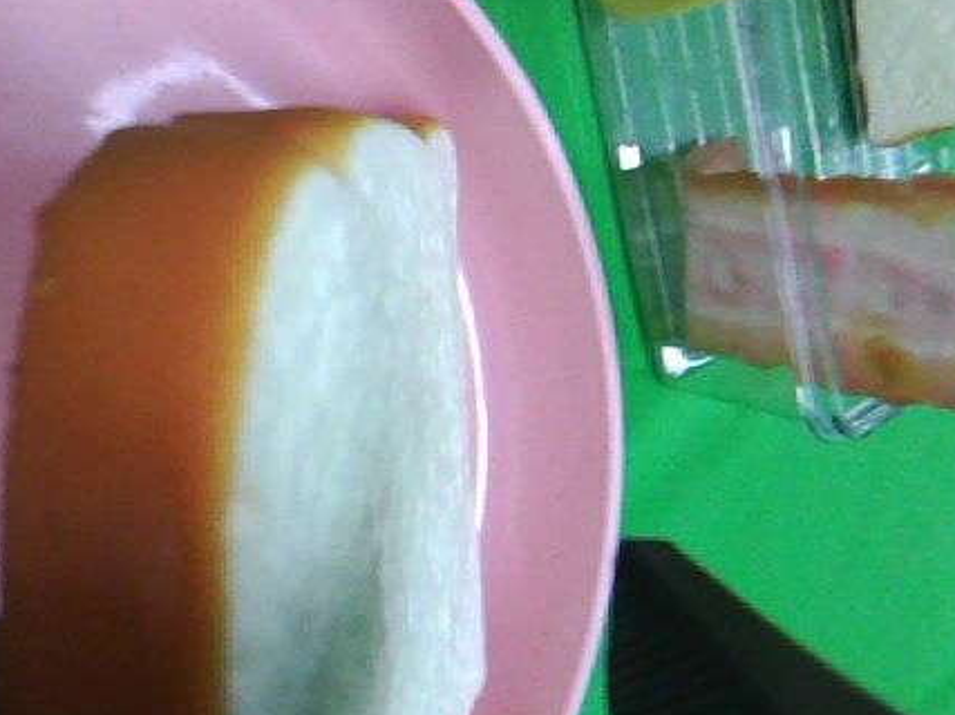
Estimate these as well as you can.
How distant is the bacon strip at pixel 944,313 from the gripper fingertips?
~13.2 cm.
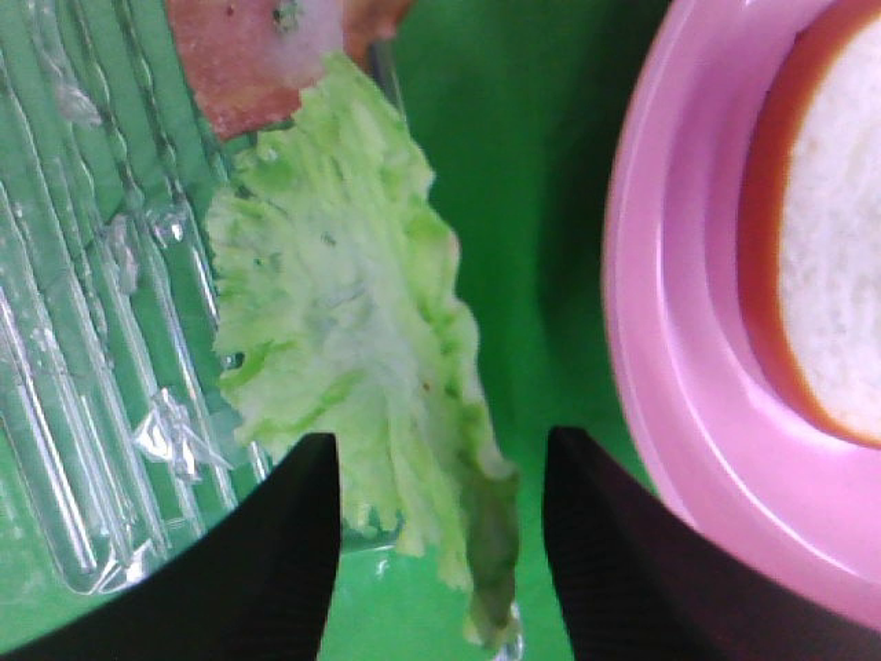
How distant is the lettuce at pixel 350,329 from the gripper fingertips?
~5.1 cm.
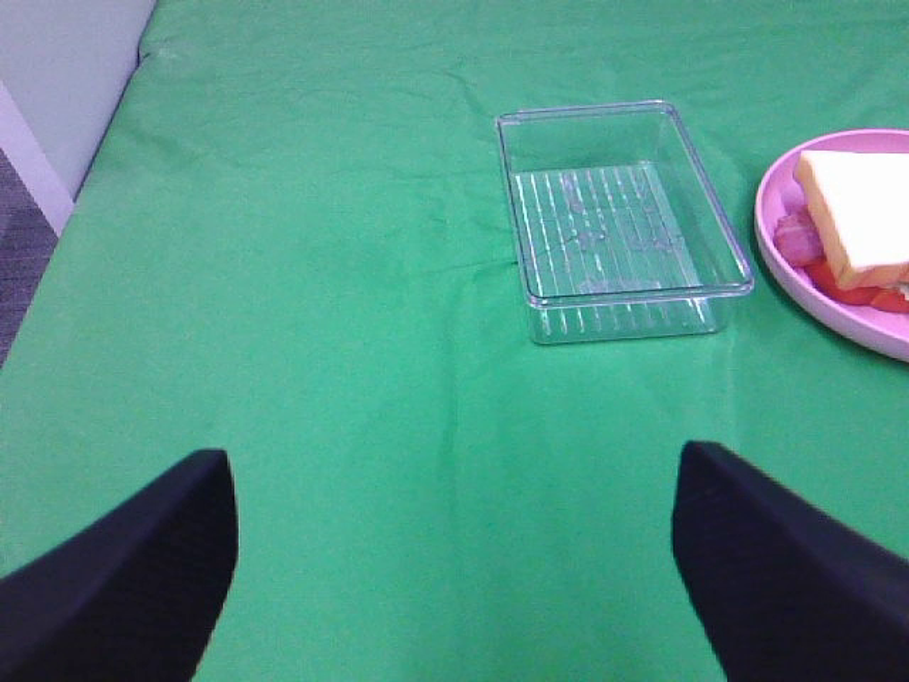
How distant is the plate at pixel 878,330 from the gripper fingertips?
~38.3 cm.
